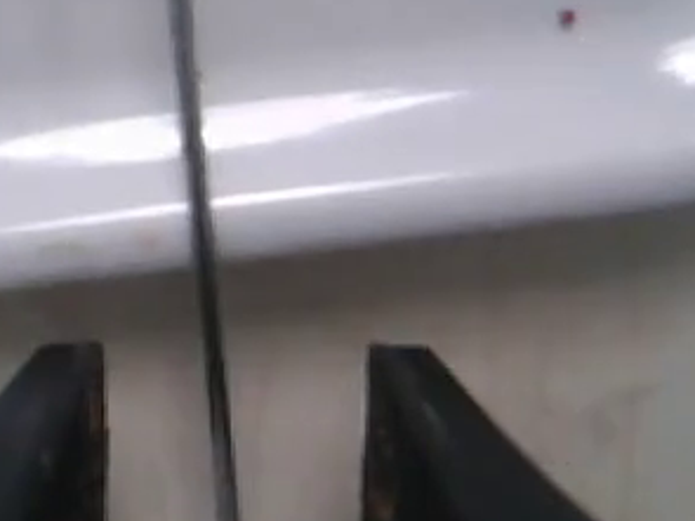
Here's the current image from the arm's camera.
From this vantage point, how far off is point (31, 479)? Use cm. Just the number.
9.6

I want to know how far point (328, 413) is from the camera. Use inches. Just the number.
5.7

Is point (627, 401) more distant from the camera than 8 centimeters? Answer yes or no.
Yes

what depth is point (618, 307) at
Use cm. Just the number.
14.7

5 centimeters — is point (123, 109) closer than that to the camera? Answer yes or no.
No

